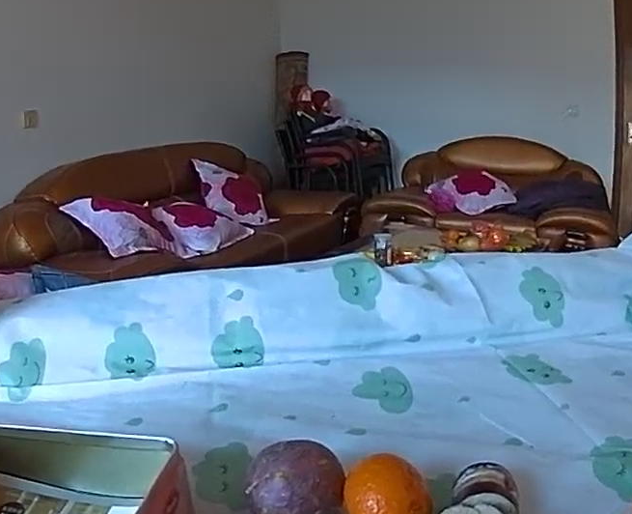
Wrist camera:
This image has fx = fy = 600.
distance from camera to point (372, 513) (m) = 0.250
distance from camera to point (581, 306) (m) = 0.534
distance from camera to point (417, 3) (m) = 4.262
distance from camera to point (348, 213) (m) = 3.694
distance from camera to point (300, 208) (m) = 3.595
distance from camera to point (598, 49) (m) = 3.821
